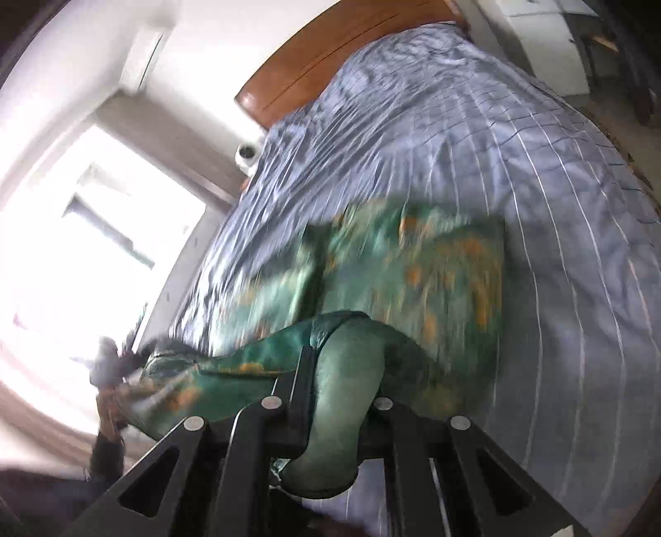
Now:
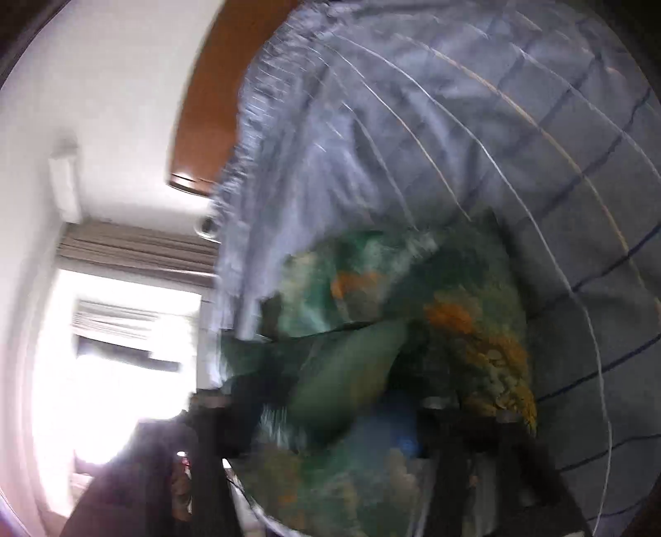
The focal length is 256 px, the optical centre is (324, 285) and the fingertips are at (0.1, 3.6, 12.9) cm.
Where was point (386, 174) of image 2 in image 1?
[454, 184]
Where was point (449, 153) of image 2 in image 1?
[496, 189]
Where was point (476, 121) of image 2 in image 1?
[517, 181]
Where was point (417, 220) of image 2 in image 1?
[462, 214]
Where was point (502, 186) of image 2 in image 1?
[514, 215]
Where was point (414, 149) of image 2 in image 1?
[477, 179]
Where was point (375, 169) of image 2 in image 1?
[448, 179]
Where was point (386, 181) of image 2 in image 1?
[452, 188]
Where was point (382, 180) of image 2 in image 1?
[449, 187]
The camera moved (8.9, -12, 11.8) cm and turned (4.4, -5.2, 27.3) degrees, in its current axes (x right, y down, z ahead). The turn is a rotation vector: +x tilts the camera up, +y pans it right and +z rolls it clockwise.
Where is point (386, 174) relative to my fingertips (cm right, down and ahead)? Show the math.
Same point in image 1: (454, 184)
Lens distortion: too large to triangulate
Estimated depth ≈ 25.9 cm
Right of the camera ≈ 7.0 cm
Down from the camera ≈ -12.4 cm
Offset = (right, down, depth) - fingertips = (7.0, -12.4, 25.9) - (0.1, 3.6, 12.9) = (6.9, -16.0, 13.0) cm
Between the fingers? no
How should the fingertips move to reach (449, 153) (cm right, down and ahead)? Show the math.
Same point in image 1: (496, 189)
Lens distortion: too large to triangulate
Estimated depth ≈ 18.4 cm
Right of the camera ≈ 11.1 cm
Down from the camera ≈ -11.8 cm
Offset = (right, down, depth) - fingertips = (11.1, -11.8, 18.4) - (0.1, 3.6, 12.9) = (11.0, -15.4, 5.5) cm
Between the fingers? no
